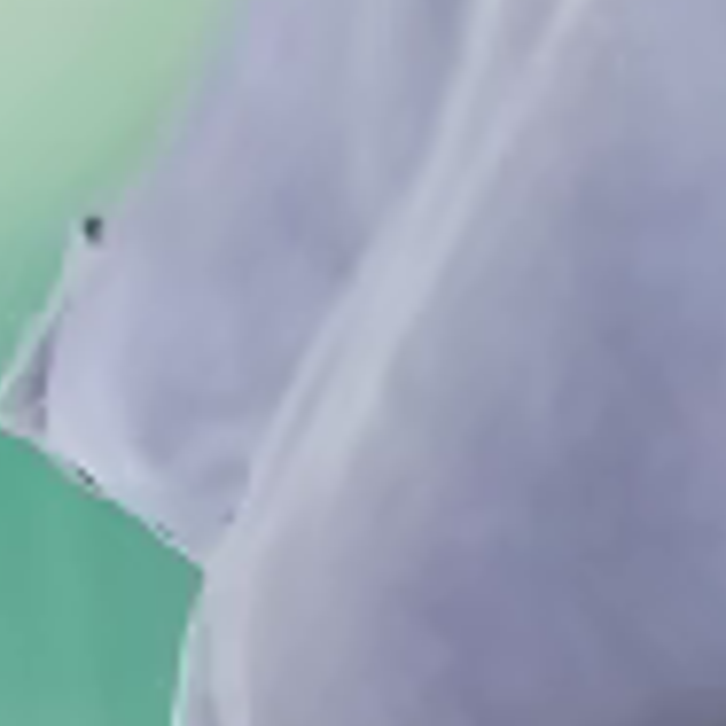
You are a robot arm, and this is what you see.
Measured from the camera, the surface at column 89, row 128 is 39.2 centimetres away.
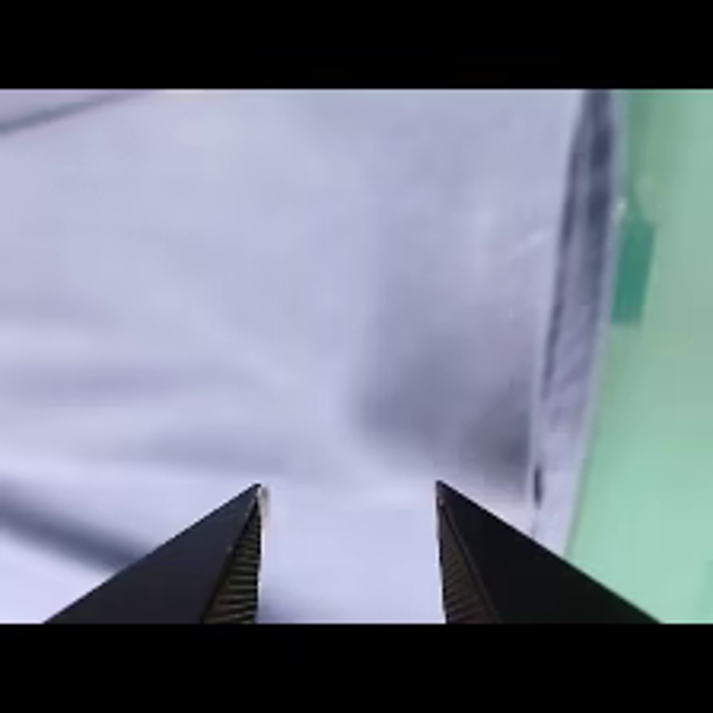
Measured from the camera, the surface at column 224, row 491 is 23.1 centimetres away.
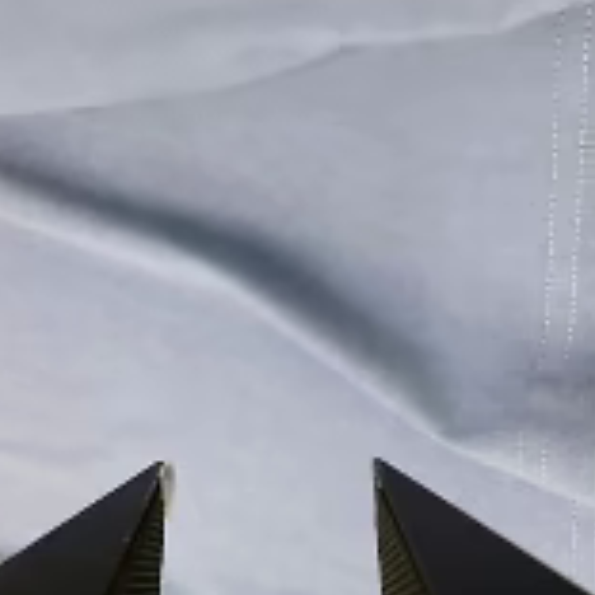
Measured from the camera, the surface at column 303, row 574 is 28.9 centimetres away.
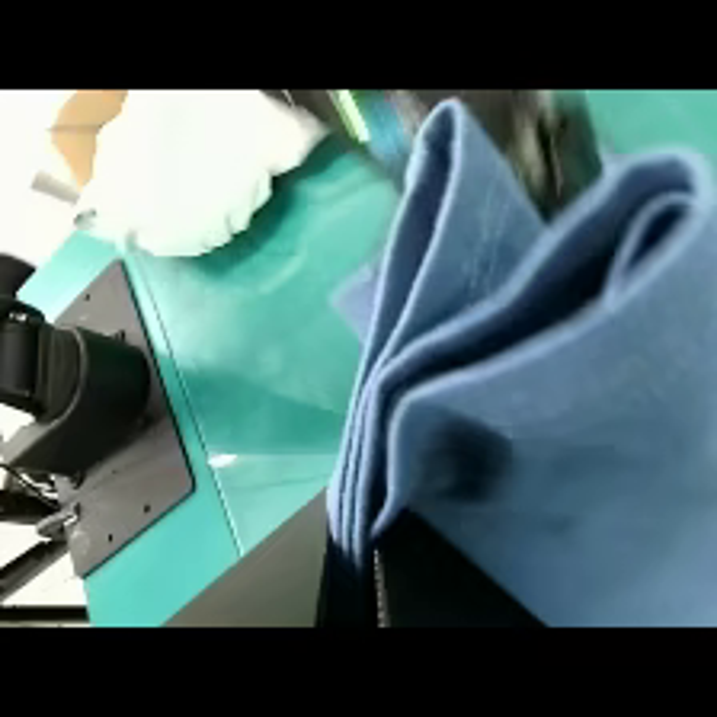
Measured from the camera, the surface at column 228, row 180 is 58.8 centimetres away.
